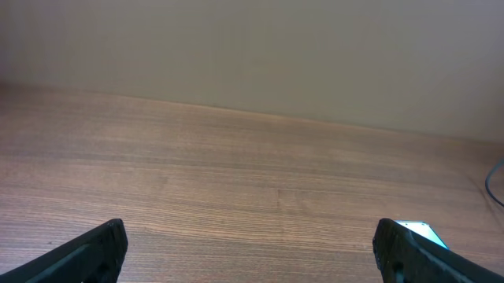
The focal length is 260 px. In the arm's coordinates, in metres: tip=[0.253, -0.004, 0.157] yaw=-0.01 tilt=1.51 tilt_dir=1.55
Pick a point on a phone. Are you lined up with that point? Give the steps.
Phone: at (422, 225)
Going straight down, the gripper lands: below the image
Offset right in the image ≈ 0.268 m
Offset up in the image ≈ 0.186 m
Image right, in the arm's axes = (cos(yaw), sin(yaw)) = (cos(-0.01), sin(-0.01)) = (1.000, -0.010)
Image up, in the arm's axes = (-sin(yaw), cos(yaw)) = (0.010, 1.000)
Move = offset right × image right + offset up × image up = 0.268 × (1.000, -0.010) + 0.186 × (0.010, 1.000) = (0.270, 0.183) m
Target = tip + move = (0.253, -0.004) + (0.270, 0.183) = (0.523, 0.179) m
Length of the move = √(0.270² + 0.183²) = 0.326 m
Lined up (within 0.02 m)? 0.326 ≥ 0.02, so no
